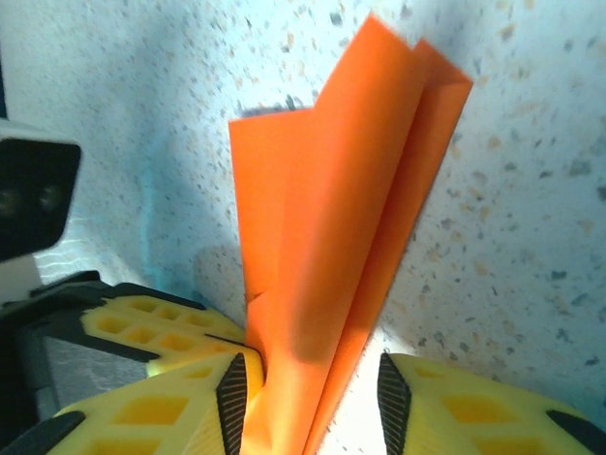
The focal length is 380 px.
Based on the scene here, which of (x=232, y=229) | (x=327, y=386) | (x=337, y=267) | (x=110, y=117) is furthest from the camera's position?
(x=110, y=117)

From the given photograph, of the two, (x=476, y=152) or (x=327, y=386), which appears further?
(x=327, y=386)

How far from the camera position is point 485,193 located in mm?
78

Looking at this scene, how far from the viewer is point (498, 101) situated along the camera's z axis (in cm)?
7.4

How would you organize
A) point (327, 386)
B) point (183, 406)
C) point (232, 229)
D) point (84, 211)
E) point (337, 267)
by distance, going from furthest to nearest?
1. point (84, 211)
2. point (232, 229)
3. point (327, 386)
4. point (337, 267)
5. point (183, 406)

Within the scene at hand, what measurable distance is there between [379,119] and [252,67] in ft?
0.222

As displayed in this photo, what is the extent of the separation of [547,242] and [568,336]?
0.018 m

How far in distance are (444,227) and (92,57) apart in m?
0.245

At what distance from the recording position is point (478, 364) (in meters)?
0.084

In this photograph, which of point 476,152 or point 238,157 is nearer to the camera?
point 476,152

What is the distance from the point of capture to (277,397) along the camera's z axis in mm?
117

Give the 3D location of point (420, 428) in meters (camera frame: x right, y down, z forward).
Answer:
(0.019, 0.033, 0.062)

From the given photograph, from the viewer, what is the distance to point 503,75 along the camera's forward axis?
73 mm

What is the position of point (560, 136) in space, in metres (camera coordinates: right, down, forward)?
(0.047, -0.017, 0.067)

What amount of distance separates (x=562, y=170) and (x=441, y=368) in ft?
0.148

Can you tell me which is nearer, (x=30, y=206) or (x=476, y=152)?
(x=476, y=152)

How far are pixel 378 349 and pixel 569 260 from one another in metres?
0.053

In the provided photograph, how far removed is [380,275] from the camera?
9.7cm

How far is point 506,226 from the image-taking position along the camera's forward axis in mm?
76

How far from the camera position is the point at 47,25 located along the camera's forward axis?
29.7 cm

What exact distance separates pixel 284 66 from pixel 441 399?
0.098m

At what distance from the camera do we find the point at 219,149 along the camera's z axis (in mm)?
147

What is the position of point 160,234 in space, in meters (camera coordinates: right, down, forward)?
(-0.073, 0.004, 0.195)
